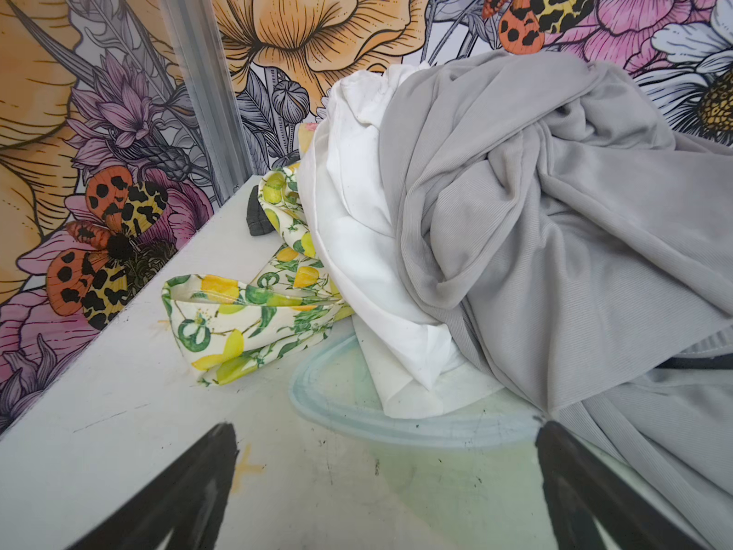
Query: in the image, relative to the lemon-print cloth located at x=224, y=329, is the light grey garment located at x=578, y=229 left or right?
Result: Right
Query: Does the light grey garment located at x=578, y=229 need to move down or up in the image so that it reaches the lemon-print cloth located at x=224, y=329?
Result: Down
